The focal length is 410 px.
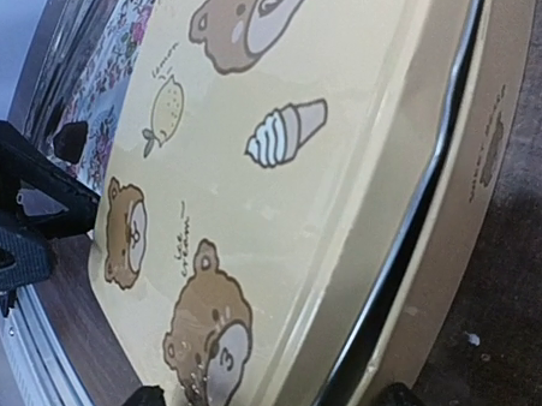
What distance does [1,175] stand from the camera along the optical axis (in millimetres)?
173

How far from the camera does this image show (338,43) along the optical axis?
0.074m

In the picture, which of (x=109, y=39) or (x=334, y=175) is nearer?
(x=334, y=175)

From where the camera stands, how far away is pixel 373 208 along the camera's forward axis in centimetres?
6.8

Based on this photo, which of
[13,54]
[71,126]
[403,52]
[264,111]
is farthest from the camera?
[13,54]

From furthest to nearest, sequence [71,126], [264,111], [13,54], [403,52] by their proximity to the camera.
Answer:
[13,54] > [71,126] > [264,111] > [403,52]

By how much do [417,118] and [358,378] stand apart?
0.175 ft

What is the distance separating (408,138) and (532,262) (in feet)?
0.219

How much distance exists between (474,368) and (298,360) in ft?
0.221

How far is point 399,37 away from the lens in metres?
0.063

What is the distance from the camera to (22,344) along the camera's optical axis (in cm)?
34.5

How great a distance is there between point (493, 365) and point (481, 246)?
0.036 meters

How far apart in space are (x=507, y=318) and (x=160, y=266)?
0.102 m

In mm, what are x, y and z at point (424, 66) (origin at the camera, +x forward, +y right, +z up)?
(63, 26, 23)

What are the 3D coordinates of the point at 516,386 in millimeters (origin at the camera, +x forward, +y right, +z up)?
(96, 71, -54)

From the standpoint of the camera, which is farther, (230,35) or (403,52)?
(230,35)

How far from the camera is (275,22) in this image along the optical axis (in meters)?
0.089

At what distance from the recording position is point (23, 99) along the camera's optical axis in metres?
0.461

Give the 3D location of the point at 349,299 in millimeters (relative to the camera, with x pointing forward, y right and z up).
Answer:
(72, 14, -18)

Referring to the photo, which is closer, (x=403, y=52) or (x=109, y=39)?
(x=403, y=52)

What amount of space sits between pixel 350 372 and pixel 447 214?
3.8 centimetres

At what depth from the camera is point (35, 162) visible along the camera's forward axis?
16.5 centimetres

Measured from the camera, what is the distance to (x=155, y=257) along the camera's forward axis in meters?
0.116
